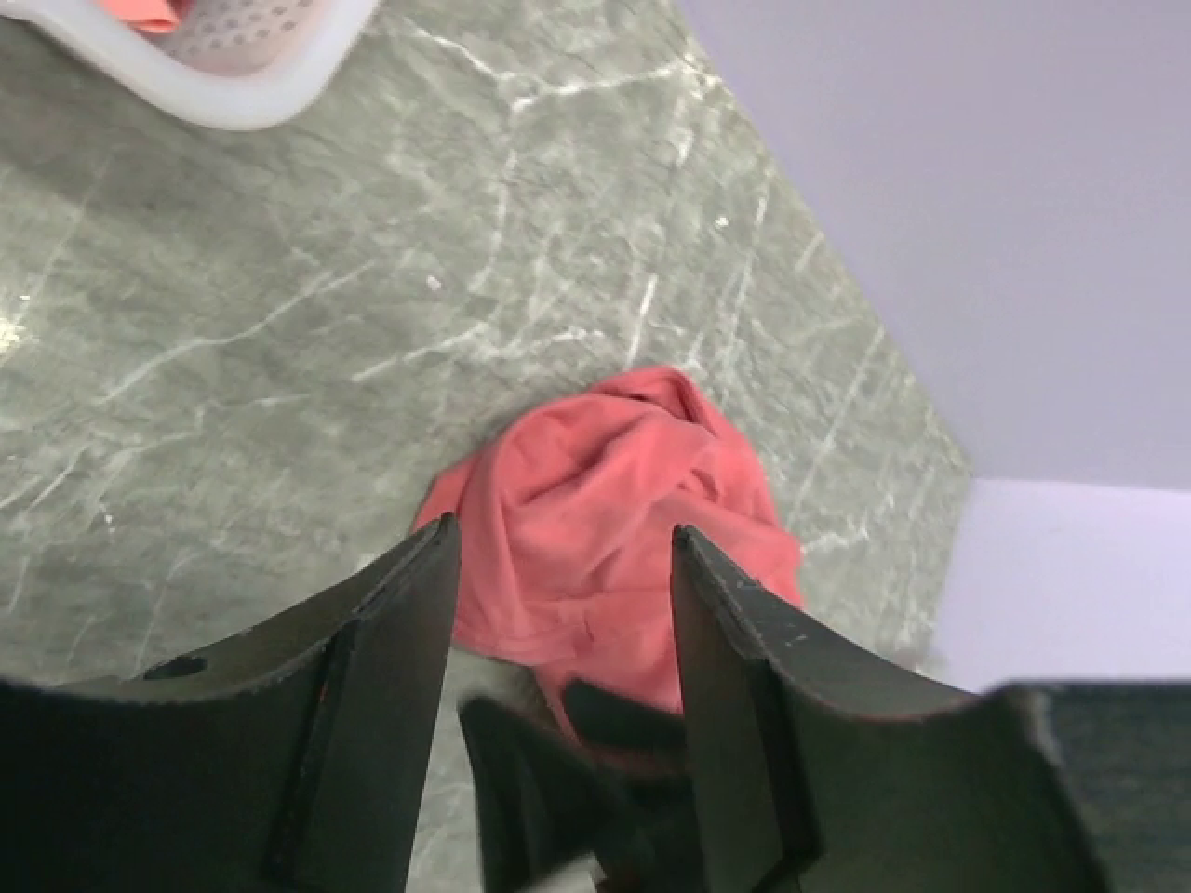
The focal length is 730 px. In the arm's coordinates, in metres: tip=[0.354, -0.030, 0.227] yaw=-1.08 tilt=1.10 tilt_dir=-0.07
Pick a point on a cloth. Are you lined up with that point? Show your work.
Cloth: pixel (572, 503)
Going straight down, the gripper lands at: (207, 482)
Error right in the picture ≈ 0.154 m
Error up in the picture ≈ -0.014 m
Picture right, in the arm's axes = (cos(yaw), sin(yaw)) = (cos(-1.08), sin(-1.08)) = (0.471, -0.882)
Picture up, in the arm's axes = (-sin(yaw), cos(yaw)) = (0.882, 0.471)
Move = error right × picture right + error up × picture up = 0.154 × (0.471, -0.882) + (-0.014) × (0.882, 0.471) = (0.060, -0.142) m
Goal = tip + move = (0.354, -0.030) + (0.060, -0.142) = (0.414, -0.172) m
Distance to move = √(0.060² + (-0.142)²) = 0.154 m
Lined up (within 0.02 m)? 0.154 ≥ 0.02, so no
